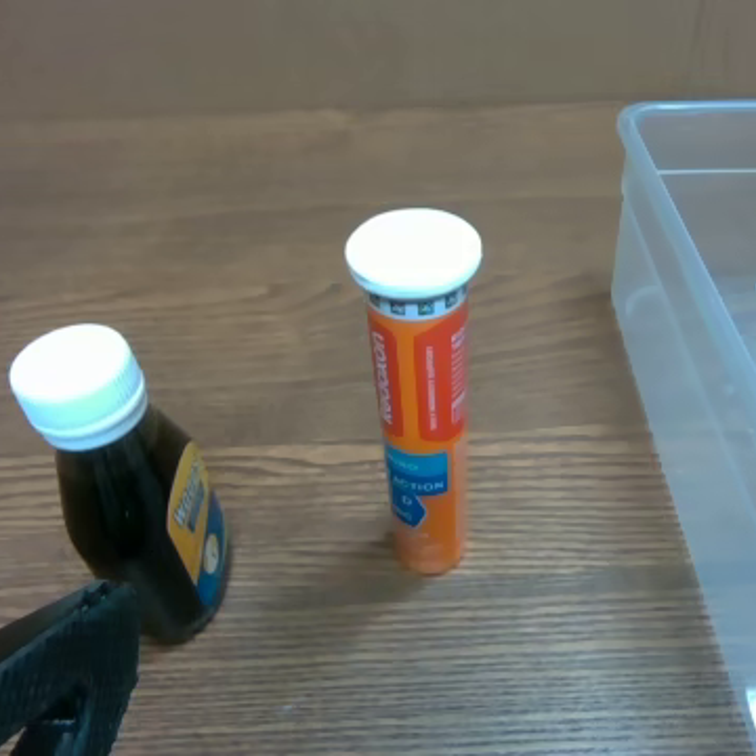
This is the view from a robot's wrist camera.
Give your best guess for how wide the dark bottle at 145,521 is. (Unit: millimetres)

42 millimetres

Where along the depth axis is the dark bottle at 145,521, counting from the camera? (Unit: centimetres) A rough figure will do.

20 centimetres

